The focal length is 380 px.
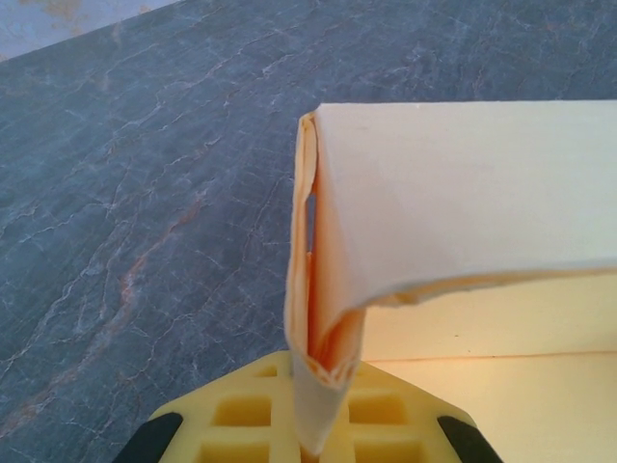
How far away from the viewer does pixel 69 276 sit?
0.229 m

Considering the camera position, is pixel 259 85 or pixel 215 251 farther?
pixel 259 85

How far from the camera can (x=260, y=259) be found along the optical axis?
235mm

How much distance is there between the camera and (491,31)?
0.368m

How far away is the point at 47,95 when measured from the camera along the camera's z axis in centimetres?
31.5

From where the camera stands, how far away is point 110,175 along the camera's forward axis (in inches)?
10.65

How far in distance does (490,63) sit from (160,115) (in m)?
0.293

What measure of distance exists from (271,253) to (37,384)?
0.143 meters

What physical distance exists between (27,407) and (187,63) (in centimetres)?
28.5

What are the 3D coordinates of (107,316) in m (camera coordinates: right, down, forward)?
(-0.112, 0.048, 0.216)

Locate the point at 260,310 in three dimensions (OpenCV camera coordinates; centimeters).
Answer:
(-2.5, 4.5, 21.9)

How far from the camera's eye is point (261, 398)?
2.77 inches

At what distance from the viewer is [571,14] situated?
1.262 ft

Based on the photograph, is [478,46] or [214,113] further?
[478,46]

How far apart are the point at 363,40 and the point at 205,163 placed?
203mm

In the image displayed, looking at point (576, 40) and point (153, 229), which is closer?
point (153, 229)

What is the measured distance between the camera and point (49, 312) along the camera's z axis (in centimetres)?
21.7

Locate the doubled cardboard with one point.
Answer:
(333, 319)
